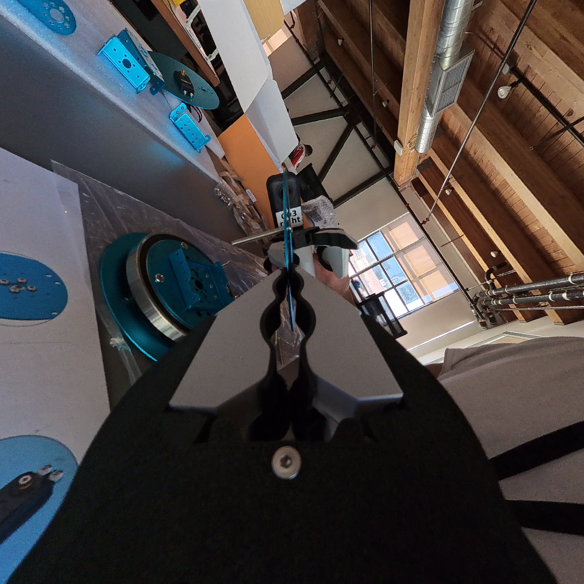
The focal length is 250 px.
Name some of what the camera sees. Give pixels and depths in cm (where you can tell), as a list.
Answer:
- thin blue ring plate [287, 252]
- white printed sheet [38, 363]: 9.9 cm
- blue disc [186, 85]: 37.4 cm

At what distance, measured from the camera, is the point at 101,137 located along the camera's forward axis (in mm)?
203

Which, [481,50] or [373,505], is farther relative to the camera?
[481,50]

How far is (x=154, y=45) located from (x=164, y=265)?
50.76 inches

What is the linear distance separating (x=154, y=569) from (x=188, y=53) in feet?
5.127

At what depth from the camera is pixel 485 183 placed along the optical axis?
415.8 centimetres

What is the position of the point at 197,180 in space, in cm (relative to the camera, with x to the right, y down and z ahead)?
(-13.1, -15.4, 33.9)

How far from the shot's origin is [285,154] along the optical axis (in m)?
0.831

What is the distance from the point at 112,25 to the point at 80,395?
0.491 m

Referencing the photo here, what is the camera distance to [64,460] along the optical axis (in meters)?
0.092

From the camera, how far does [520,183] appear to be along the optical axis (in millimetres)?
3049

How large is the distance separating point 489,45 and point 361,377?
14.589 feet

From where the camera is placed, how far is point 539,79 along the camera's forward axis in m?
2.496

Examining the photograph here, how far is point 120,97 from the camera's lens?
0.838ft

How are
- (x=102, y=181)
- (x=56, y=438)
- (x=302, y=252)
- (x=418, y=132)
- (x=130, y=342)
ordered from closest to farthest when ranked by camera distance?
(x=56, y=438) → (x=130, y=342) → (x=102, y=181) → (x=302, y=252) → (x=418, y=132)

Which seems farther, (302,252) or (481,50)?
(481,50)

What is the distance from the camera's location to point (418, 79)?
332.4 cm

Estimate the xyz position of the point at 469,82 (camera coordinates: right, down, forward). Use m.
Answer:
(2.372, -2.798, 3.269)
